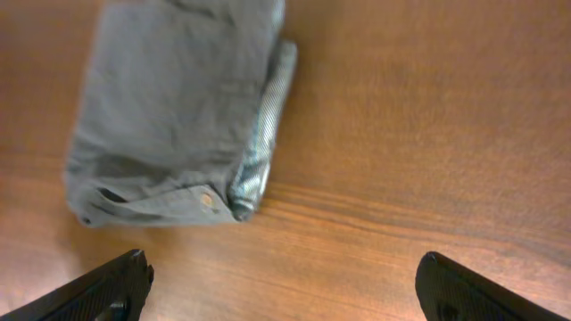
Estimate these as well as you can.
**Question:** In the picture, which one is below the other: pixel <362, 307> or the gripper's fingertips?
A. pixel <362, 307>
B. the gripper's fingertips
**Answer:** A. pixel <362, 307>

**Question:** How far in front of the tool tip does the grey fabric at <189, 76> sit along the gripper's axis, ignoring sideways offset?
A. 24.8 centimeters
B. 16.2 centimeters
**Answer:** A. 24.8 centimeters

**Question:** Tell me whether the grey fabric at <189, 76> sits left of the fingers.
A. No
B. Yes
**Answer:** B. Yes

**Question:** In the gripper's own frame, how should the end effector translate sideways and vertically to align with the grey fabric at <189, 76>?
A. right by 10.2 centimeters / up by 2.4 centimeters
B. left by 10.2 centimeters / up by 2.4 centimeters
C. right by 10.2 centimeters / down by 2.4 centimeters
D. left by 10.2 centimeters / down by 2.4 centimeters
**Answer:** B. left by 10.2 centimeters / up by 2.4 centimeters

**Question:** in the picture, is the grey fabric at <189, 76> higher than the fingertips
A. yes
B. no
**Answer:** A. yes

